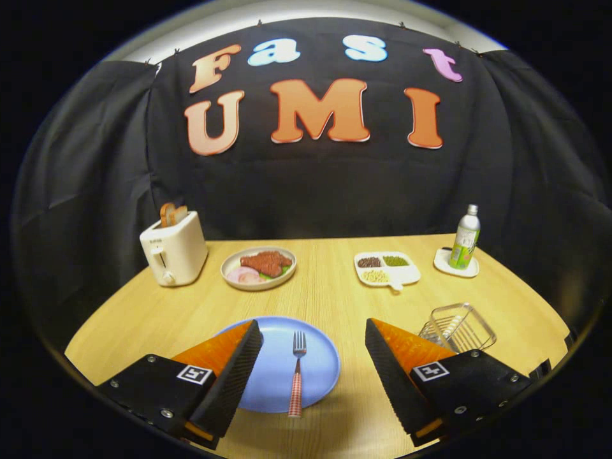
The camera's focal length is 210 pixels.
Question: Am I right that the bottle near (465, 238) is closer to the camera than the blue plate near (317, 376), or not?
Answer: No

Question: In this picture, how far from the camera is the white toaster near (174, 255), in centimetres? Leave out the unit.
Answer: 42.8

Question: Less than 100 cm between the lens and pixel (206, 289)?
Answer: Yes

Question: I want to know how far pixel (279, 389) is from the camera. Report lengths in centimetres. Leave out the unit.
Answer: 19.8

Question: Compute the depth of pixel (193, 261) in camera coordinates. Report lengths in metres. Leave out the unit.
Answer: 0.490

